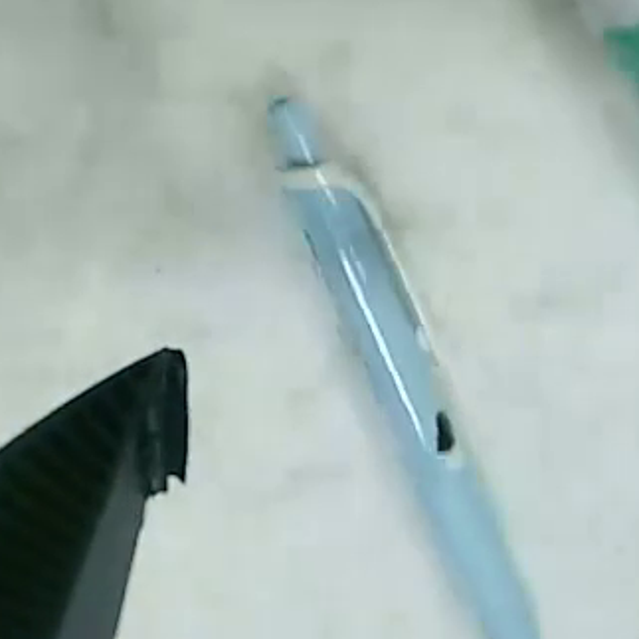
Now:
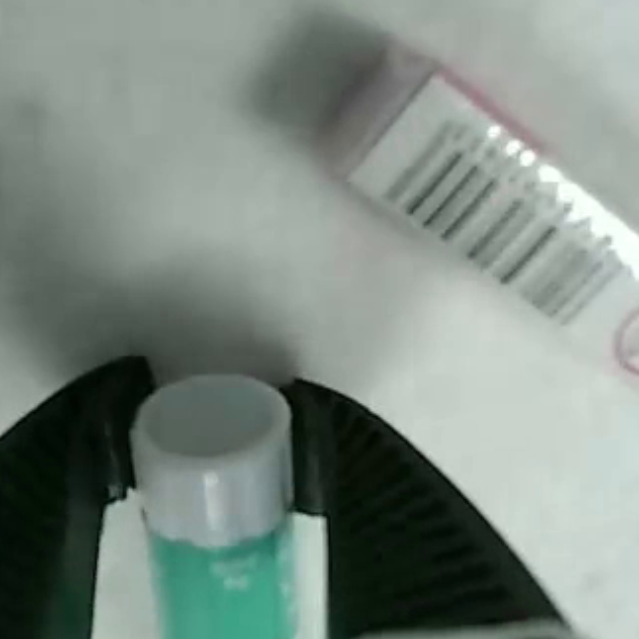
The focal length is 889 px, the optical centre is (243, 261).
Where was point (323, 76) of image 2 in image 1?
out of view
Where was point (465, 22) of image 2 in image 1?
out of view
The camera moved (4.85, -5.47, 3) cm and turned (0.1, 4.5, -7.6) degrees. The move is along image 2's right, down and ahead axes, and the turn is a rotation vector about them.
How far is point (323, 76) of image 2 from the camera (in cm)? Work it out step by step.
Same point in image 1: out of view, so can't triangulate
Depth by eye ≈ 11.0 cm
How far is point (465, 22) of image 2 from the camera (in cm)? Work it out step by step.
Same point in image 1: out of view, so can't triangulate
Depth by eye ≈ 10.8 cm
